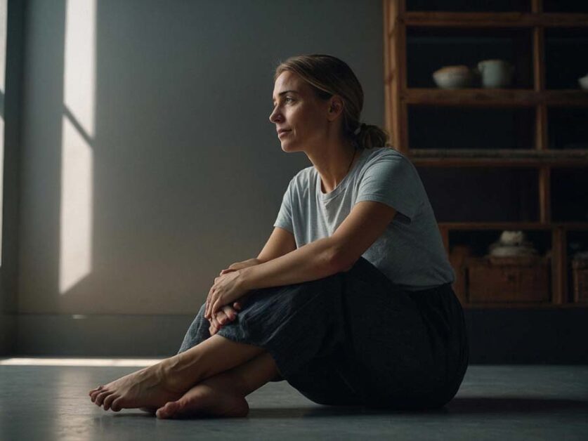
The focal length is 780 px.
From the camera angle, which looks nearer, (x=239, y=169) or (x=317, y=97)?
(x=317, y=97)

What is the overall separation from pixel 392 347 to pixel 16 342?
2.94m

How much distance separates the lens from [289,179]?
4230mm

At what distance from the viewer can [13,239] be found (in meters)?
4.15

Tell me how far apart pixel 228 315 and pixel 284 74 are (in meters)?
0.68

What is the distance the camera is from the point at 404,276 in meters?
1.85

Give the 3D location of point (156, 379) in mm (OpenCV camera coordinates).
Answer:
(-297, 343, 1673)

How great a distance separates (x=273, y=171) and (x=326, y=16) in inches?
35.9

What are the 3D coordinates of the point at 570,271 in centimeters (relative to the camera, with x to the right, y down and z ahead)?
(133, 25, 374)

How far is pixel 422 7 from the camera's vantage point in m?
4.20

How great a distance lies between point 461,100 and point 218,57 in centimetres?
137

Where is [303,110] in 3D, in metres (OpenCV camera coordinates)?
(0.02, -0.28, 1.98)

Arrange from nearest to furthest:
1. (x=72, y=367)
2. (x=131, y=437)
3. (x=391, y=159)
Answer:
(x=131, y=437) < (x=391, y=159) < (x=72, y=367)

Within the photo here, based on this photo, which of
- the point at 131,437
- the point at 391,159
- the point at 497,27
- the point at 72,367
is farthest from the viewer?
the point at 497,27

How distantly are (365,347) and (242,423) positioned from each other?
0.31m

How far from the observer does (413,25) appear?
385cm

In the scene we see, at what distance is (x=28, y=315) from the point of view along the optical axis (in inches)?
163

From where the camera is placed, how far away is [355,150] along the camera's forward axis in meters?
2.03

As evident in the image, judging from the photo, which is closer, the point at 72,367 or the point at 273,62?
the point at 72,367

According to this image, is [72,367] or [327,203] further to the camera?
[72,367]

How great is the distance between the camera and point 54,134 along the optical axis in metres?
4.24

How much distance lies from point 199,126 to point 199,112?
8cm

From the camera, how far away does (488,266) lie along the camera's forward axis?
3.70 metres
